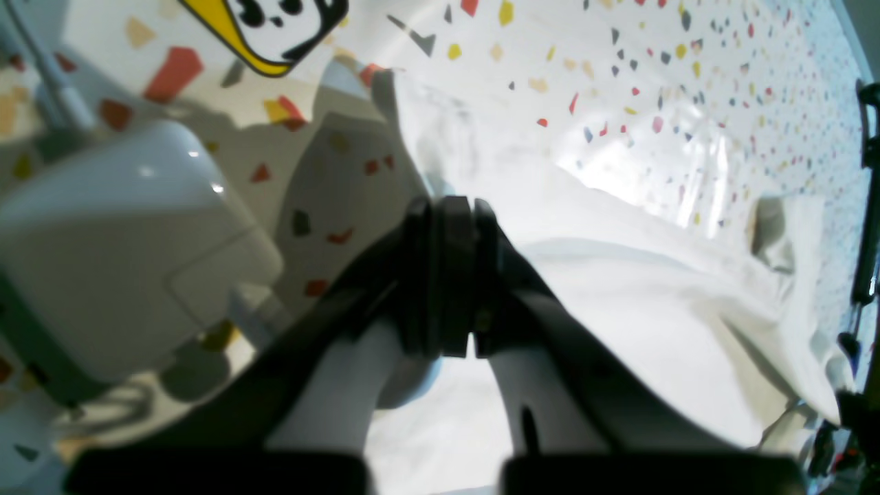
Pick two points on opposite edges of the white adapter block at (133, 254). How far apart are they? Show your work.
True size: about 5.5 cm
Opposite edges: (65, 160), (193, 336)
Size in the image = sqrt((193 - 65)^2 + (336 - 160)^2) = 218 px
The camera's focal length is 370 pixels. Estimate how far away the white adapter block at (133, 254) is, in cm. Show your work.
Distance from the camera = focal length * true size / size in the image = 370 * 5.5 / 218 = 9.3 cm
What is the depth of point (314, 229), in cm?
14.7
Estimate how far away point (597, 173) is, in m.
0.23
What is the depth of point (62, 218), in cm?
8.8
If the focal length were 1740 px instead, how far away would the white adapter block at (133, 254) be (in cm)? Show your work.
Distance from the camera = focal length * true size / size in the image = 1740 * 5.5 / 218 = 43.9 cm
